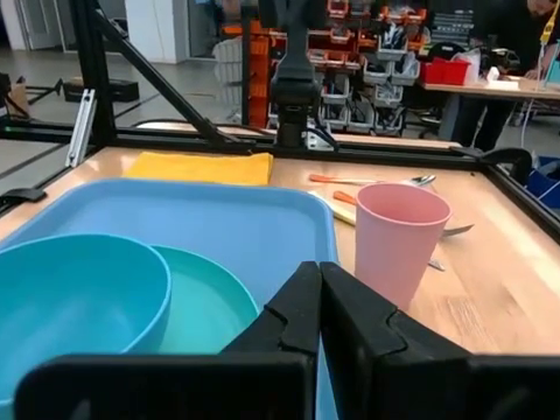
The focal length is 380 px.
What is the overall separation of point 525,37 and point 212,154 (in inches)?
112.50

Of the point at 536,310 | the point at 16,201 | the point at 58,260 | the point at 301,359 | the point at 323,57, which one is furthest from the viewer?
the point at 323,57

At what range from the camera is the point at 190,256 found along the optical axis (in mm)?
354

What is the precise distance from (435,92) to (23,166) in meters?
2.727

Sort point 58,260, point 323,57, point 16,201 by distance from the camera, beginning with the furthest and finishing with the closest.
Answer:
1. point 323,57
2. point 16,201
3. point 58,260

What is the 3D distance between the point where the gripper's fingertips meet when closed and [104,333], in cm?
24.0

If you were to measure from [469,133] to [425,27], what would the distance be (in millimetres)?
778

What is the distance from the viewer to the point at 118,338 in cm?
28.3

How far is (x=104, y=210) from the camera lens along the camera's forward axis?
505 mm

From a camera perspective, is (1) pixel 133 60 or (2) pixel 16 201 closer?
(2) pixel 16 201

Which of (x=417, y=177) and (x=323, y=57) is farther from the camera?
(x=323, y=57)

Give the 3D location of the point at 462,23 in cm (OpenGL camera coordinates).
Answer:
(169.5, 172.8, -349.3)

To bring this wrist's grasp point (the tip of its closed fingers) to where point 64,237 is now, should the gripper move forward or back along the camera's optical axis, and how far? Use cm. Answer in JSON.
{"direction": "forward", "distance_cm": 17.5}

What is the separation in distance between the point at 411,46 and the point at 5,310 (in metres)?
2.223

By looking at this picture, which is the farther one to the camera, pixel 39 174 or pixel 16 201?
pixel 39 174

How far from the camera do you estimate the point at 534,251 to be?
0.466 m

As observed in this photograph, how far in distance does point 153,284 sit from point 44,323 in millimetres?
95

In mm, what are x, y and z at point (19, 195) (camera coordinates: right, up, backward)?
(-355, 20, -509)

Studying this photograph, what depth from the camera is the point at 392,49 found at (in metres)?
2.020

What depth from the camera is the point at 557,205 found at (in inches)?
97.37

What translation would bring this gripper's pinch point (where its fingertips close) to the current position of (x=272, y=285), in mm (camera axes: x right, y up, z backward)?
(-18, -57, -273)

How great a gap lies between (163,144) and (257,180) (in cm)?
23.4

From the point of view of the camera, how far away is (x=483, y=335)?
0.335 m

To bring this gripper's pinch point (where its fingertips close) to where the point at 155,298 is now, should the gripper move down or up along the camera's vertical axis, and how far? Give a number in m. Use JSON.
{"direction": "down", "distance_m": 0.043}

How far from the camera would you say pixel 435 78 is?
82.41 inches

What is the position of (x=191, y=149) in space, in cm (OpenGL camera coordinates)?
(-16.6, 11.3, -71.2)

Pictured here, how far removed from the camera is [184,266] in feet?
1.172
